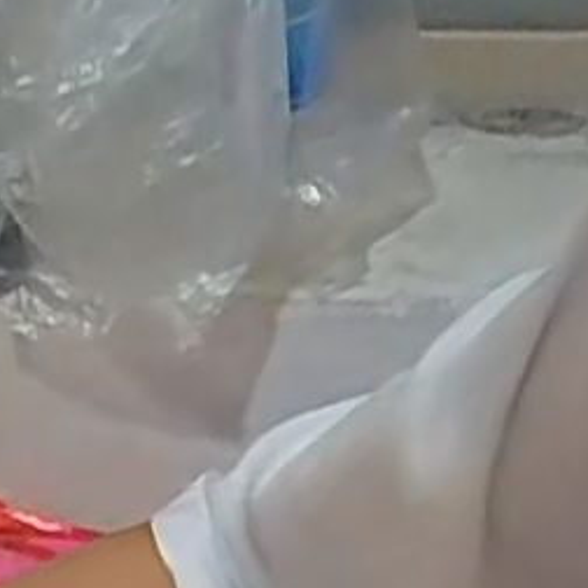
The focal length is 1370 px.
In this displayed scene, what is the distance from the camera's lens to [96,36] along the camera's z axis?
427 millimetres

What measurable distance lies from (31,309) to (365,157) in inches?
5.35

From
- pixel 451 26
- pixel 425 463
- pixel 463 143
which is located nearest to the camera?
pixel 425 463

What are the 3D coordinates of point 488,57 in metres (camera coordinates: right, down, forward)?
(0.080, -0.098, 0.568)

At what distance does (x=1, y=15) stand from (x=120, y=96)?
0.05 m

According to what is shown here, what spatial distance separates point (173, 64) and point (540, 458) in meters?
0.18

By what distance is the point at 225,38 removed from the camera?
1.479 feet

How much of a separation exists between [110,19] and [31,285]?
11.1 cm

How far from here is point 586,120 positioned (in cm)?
59.6

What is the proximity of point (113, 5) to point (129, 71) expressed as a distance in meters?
0.02

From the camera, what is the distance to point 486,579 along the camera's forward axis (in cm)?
34.8

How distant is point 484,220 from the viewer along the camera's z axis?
0.58 metres

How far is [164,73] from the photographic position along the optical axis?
0.44 m

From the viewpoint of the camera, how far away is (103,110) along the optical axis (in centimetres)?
43.3

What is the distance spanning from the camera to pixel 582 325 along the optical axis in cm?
32.6

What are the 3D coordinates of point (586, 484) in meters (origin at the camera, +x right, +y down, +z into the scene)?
(0.069, 0.045, 0.334)

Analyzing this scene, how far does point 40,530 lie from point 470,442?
0.32 meters

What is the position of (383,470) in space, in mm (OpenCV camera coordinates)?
(22, 44, 352)

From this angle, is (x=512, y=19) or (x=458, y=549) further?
(x=512, y=19)

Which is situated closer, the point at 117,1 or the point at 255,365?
the point at 117,1

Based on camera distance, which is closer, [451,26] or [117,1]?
[117,1]

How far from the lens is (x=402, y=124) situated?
1.722 feet

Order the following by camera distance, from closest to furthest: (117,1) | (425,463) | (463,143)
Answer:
1. (425,463)
2. (117,1)
3. (463,143)
